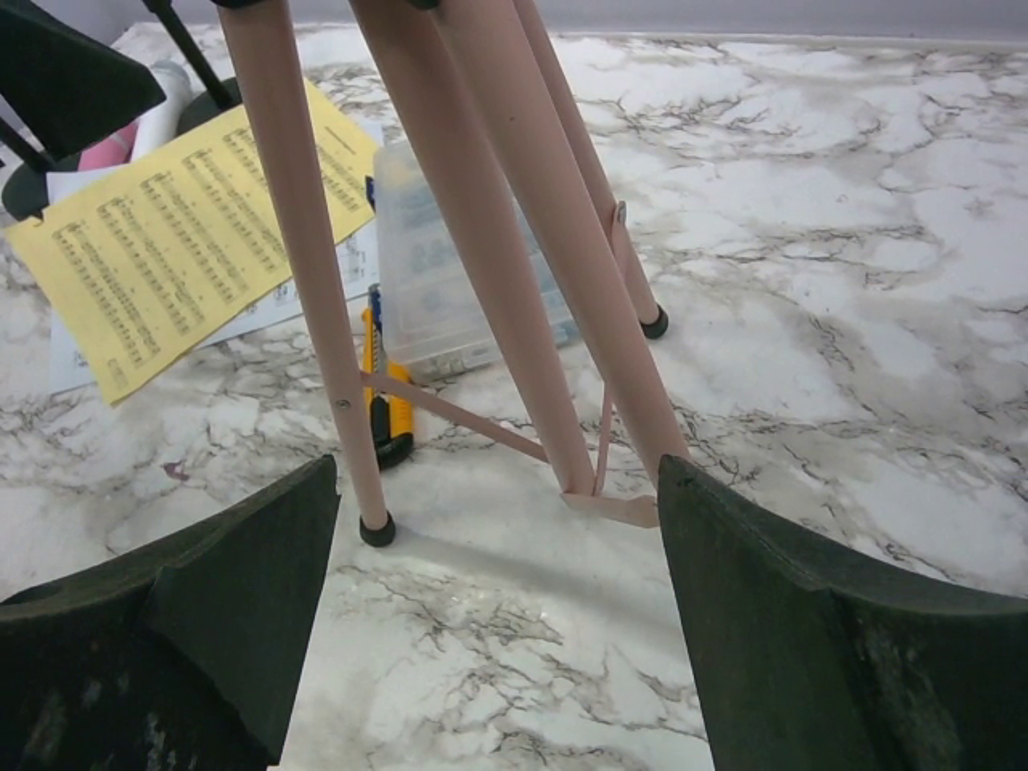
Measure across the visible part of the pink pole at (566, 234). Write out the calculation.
Actual size ≈ 1.2 cm
Endpoints: (541, 246), (598, 220)
Apparent size = √((598 - 541)² + (246 - 220)²) = 63 px
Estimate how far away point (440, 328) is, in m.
0.431
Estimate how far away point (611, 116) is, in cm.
51.4
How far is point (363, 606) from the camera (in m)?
0.349
